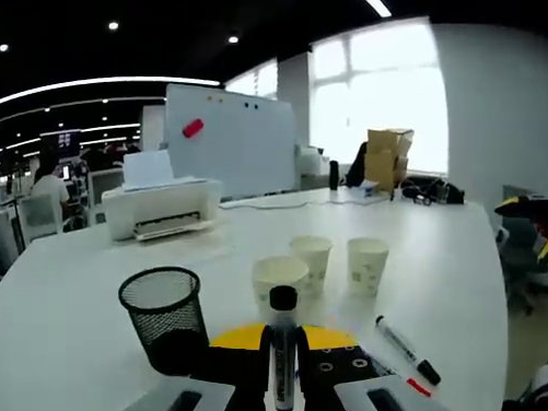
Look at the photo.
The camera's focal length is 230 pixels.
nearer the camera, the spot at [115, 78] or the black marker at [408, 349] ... The black marker at [408, 349]
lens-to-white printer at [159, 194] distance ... 66.1 cm
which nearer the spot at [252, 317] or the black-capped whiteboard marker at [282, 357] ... The black-capped whiteboard marker at [282, 357]
